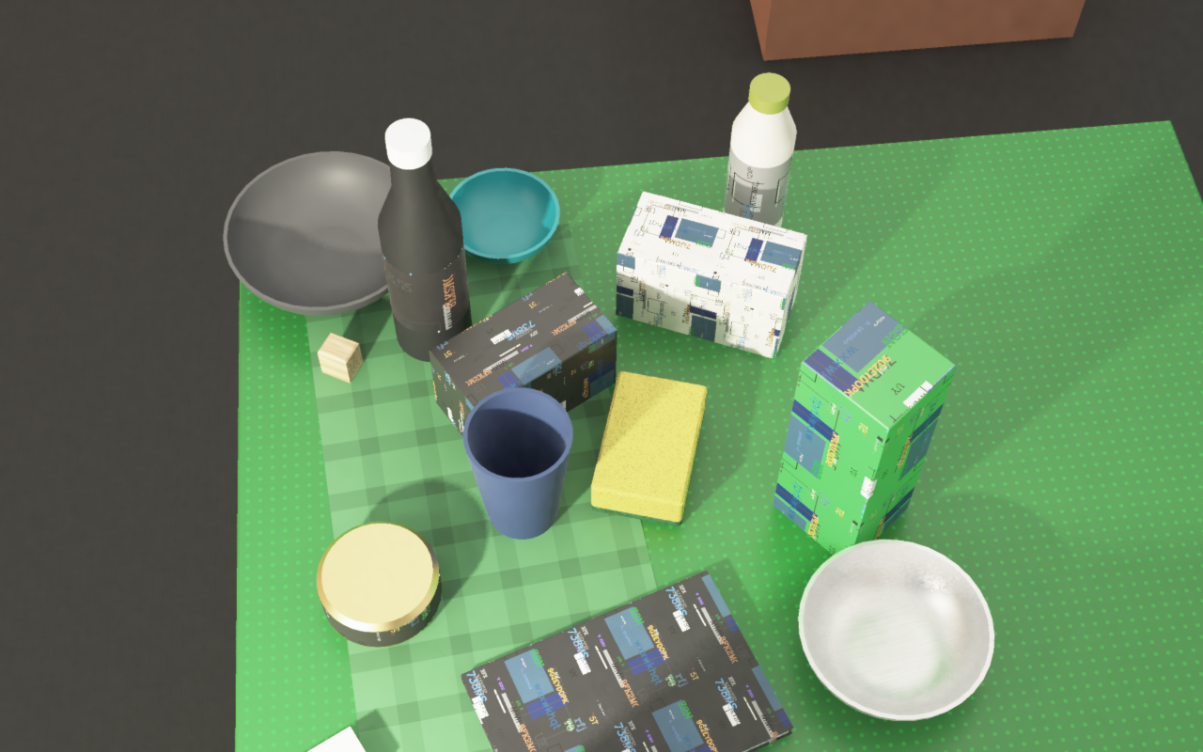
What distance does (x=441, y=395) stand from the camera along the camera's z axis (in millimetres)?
1234

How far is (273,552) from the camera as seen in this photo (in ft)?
3.908

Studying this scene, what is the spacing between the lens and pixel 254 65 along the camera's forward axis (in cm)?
237.5

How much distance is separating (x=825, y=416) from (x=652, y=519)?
0.185 m

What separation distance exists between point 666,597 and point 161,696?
90.3 centimetres

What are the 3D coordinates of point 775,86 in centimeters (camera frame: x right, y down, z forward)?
(13.0, -21.7, 123.0)

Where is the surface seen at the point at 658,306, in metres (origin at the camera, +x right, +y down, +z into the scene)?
(0.044, -0.054, 1.278)

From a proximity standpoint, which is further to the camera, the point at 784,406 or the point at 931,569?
the point at 784,406

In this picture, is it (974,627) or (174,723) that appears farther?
(174,723)

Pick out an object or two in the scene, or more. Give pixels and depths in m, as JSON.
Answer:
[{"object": "bottle", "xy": [761, 153], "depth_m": 1.256}, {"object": "cup", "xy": [519, 450], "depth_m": 1.195}]

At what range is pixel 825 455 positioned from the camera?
1107mm

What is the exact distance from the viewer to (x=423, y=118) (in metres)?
2.323

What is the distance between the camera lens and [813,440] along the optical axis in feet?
3.631

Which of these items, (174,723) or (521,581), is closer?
(521,581)

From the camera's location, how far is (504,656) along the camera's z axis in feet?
3.732

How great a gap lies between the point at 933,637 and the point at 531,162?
4.161 ft

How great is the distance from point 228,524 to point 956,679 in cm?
109.1

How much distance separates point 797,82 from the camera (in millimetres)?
2366
